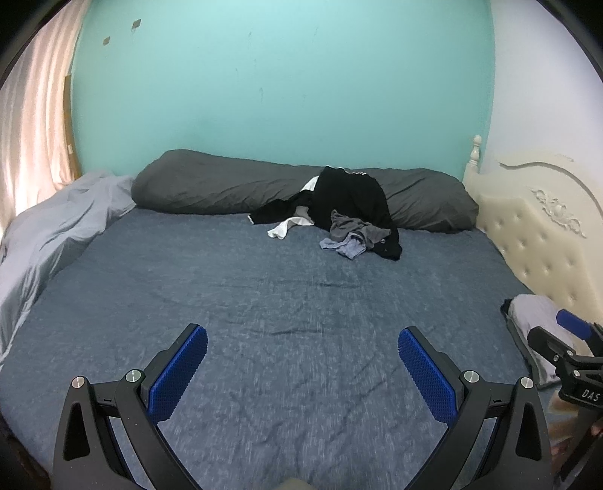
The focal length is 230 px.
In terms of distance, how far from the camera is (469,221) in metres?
1.002

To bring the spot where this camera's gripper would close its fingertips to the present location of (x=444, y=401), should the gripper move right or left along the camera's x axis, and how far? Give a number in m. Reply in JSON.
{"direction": "right", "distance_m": 0.051}

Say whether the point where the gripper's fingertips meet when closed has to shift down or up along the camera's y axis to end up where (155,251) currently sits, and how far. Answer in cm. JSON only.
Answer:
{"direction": "up", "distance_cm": 5.5}

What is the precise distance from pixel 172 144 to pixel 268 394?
1323 millimetres

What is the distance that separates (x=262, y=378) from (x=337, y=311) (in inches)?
10.93

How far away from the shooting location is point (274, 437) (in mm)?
334

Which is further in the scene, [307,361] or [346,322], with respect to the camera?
[346,322]

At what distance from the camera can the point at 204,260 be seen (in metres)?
0.721

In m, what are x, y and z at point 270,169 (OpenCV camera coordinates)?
(-0.155, -0.415, 1.029)

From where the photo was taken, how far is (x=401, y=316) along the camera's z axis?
613mm

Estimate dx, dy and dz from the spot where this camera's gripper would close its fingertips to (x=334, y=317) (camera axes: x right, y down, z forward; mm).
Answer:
(84, 124, 464)

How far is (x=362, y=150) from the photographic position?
113.8 centimetres

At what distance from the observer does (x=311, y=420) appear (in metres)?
0.371

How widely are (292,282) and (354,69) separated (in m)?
1.101

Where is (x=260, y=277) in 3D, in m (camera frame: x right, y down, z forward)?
(-0.128, 0.060, 0.687)

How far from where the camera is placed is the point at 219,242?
0.817 meters

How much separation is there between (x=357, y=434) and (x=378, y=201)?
2.926 feet

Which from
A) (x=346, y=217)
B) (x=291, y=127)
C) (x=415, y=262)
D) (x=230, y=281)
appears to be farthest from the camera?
(x=291, y=127)

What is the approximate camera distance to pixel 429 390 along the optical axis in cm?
7.2

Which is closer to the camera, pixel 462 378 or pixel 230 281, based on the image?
pixel 462 378

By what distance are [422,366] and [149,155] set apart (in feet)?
5.086

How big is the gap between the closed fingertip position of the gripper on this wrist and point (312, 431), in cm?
37.0

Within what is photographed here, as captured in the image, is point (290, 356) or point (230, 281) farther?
point (230, 281)

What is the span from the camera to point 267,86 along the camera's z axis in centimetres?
94.3

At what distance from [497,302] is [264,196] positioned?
1059 mm

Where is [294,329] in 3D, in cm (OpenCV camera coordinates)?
(-2.1, 17.5, 54.6)

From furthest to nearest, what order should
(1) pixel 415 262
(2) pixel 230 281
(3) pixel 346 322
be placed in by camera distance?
(1) pixel 415 262, (2) pixel 230 281, (3) pixel 346 322
